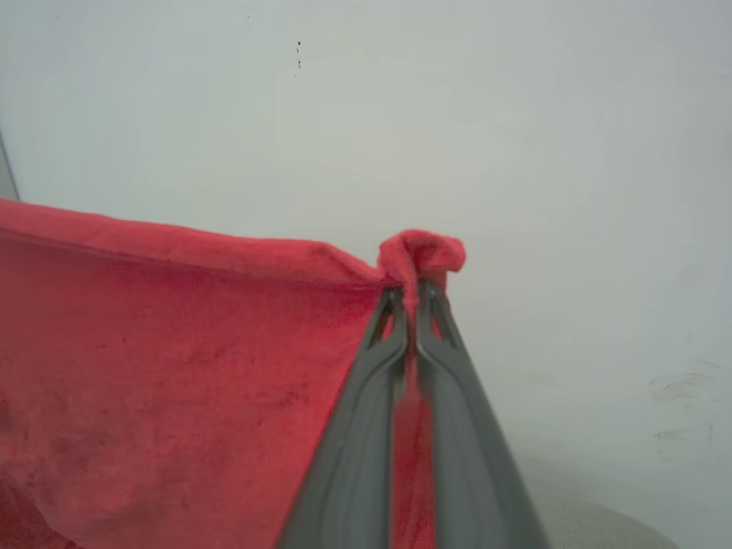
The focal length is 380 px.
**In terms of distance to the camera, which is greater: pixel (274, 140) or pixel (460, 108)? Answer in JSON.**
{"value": "pixel (274, 140)"}

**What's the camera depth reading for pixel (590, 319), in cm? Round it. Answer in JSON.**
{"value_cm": 52}

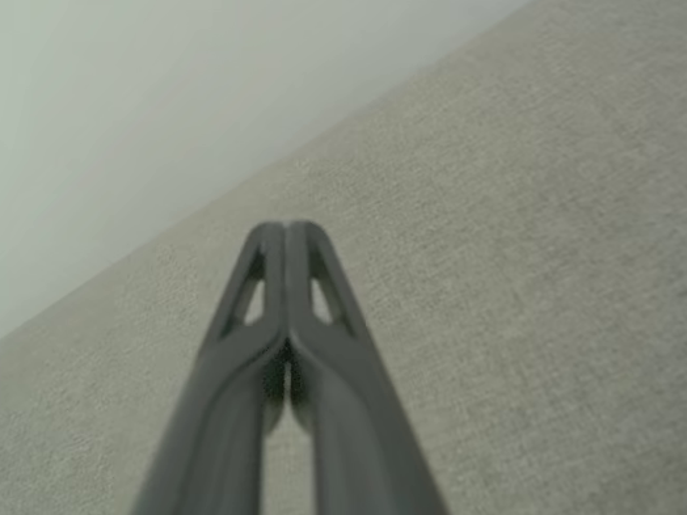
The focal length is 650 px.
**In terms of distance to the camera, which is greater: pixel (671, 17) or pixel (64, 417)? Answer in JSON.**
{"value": "pixel (64, 417)"}

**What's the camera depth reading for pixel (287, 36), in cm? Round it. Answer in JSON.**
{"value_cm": 58}

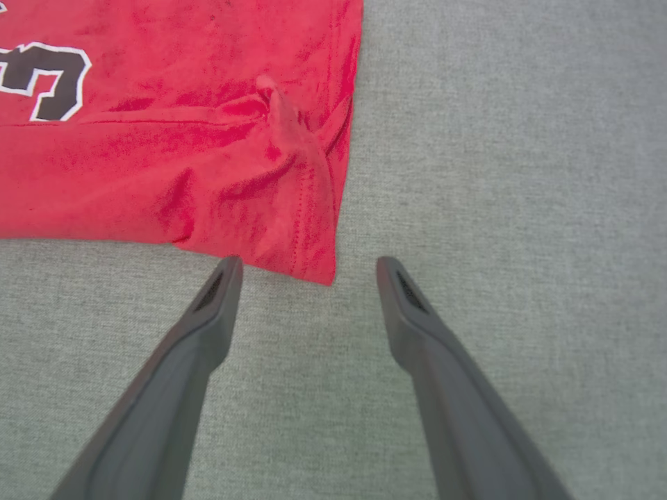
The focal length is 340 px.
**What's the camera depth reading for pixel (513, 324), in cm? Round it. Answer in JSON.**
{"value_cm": 16}

